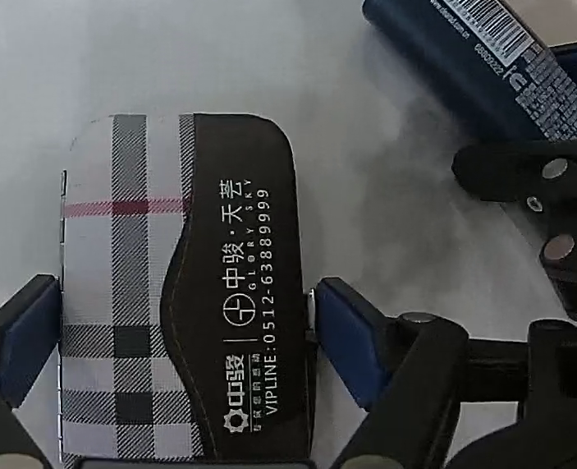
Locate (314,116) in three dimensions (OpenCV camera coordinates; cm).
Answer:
(0.8, -3.6, 18.5)

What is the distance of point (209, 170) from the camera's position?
15.0 centimetres

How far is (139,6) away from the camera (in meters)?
0.185

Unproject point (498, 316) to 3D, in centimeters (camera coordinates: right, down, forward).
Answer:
(6.5, 2.6, 18.1)

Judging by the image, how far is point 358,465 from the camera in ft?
0.222

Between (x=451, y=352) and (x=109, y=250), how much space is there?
8.4 cm

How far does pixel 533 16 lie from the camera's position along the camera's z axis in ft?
0.687

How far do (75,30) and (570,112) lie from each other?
0.155m

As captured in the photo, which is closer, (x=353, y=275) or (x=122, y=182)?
(x=122, y=182)

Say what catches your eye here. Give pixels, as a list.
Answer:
- plaid-and-black hard glasses case (180, 279)

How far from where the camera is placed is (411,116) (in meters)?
0.191

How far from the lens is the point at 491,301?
181 millimetres

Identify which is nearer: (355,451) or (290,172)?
(355,451)

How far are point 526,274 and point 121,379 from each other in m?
0.125

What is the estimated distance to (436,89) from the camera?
17.4cm

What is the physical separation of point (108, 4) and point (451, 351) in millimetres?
153

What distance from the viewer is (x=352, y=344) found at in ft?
0.406
